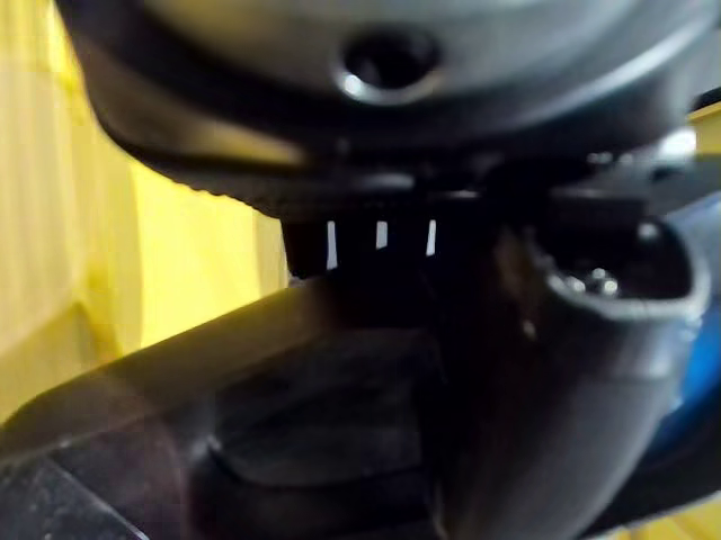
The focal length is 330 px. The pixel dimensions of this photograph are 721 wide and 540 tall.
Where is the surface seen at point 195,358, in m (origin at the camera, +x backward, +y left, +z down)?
(-0.075, 0.041, 0.015)

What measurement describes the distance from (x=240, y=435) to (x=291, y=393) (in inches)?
0.68

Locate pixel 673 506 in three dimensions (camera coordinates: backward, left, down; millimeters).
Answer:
(-95, -85, 62)

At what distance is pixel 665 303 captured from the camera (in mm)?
43

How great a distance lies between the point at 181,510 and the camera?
0.08 meters

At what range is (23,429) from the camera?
8.0 centimetres

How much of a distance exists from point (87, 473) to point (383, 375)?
73mm

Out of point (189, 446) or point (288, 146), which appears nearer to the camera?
point (288, 146)

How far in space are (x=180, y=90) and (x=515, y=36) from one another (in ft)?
0.15

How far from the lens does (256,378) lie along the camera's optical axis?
0.226 feet

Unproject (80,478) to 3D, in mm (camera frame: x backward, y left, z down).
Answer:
(-77, 70, 44)

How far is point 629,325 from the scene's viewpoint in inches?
1.65

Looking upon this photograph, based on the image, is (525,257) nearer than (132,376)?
Yes

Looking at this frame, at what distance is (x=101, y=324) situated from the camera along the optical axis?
17.0 centimetres

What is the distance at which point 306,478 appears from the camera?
0.263ft

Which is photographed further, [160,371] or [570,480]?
[160,371]

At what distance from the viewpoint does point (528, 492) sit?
57 mm

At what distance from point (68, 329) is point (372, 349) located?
0.17 meters

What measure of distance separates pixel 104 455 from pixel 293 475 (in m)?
0.04

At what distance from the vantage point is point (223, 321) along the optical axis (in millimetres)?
80
